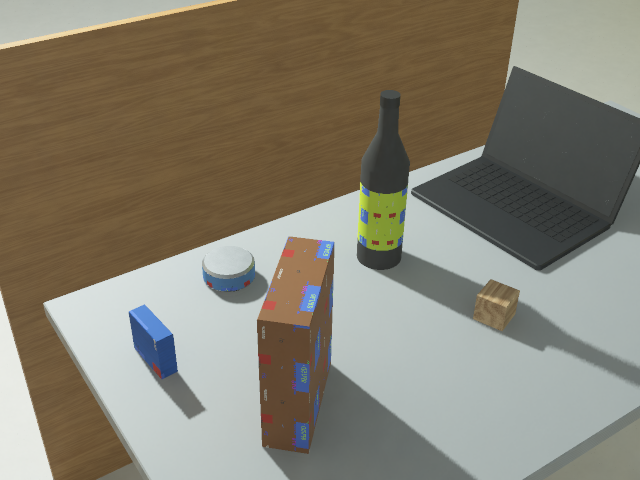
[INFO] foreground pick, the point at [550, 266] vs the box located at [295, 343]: box located at [295, 343]
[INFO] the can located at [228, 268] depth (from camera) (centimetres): 129
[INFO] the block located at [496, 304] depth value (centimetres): 121
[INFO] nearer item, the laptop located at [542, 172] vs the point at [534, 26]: laptop located at [542, 172]
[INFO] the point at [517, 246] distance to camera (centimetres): 139
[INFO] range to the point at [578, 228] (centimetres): 143
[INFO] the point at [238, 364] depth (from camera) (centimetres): 117
